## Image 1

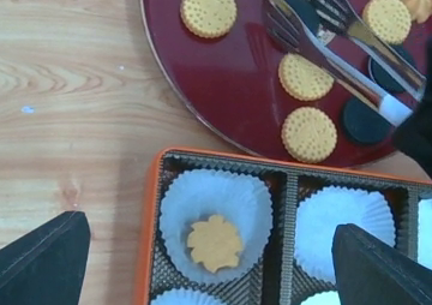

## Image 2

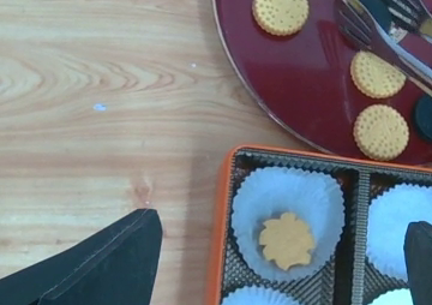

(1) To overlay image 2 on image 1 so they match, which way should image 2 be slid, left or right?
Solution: Left.
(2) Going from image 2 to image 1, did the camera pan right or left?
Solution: Right.
